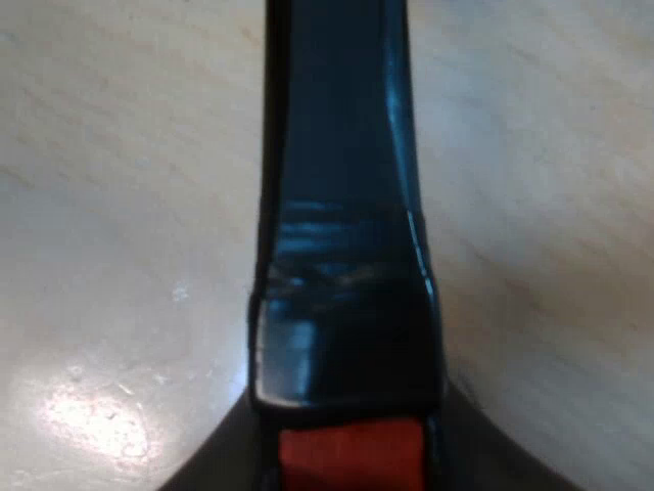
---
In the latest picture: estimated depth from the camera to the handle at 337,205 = 84 millimetres
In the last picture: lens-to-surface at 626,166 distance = 185 millimetres
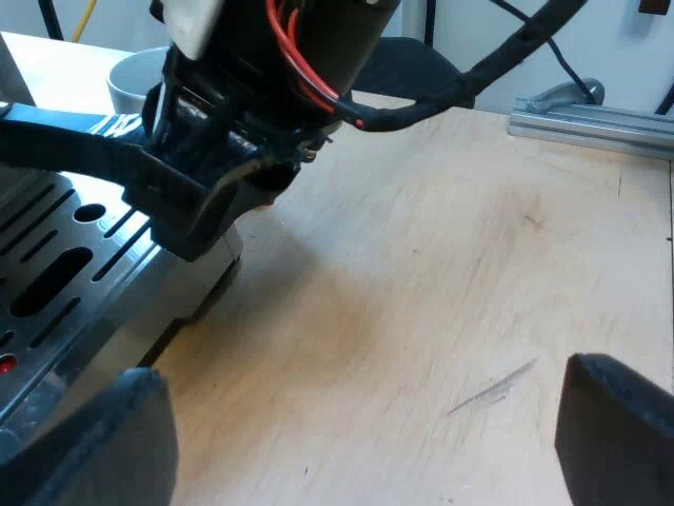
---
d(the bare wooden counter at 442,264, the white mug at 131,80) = 260 millimetres
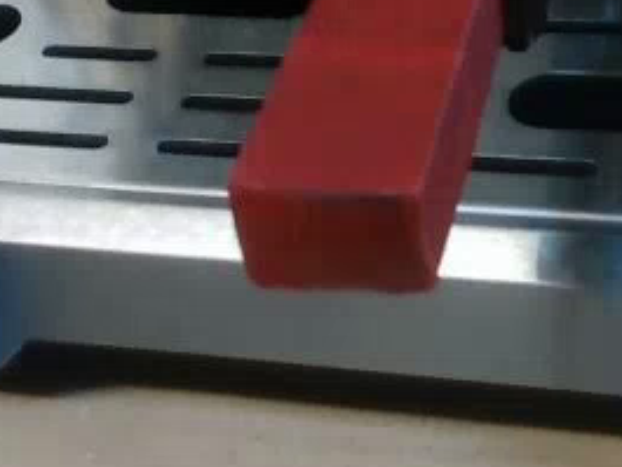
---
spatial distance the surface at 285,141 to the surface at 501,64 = 175 millimetres
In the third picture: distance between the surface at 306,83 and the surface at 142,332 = 166 millimetres
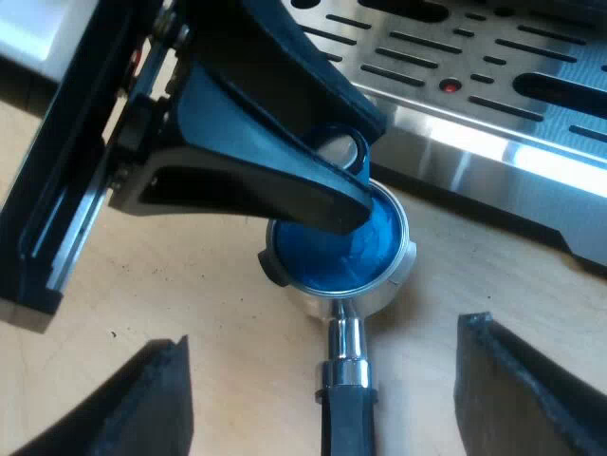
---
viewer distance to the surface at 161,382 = 96 millimetres
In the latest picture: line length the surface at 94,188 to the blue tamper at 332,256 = 107 millimetres
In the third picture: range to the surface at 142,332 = 317 millimetres
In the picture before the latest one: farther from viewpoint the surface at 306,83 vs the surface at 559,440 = The surface at 559,440
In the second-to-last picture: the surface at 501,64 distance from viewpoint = 320 millimetres
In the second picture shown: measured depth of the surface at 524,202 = 490 millimetres
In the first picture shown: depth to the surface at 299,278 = 83 millimetres
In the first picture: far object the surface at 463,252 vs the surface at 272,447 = The surface at 463,252
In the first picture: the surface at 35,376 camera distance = 175 millimetres
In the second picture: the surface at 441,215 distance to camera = 479 millimetres
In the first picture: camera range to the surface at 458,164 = 185 millimetres
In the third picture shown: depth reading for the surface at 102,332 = 321 millimetres
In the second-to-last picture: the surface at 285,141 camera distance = 154 millimetres
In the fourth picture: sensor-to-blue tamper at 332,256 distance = 229 millimetres
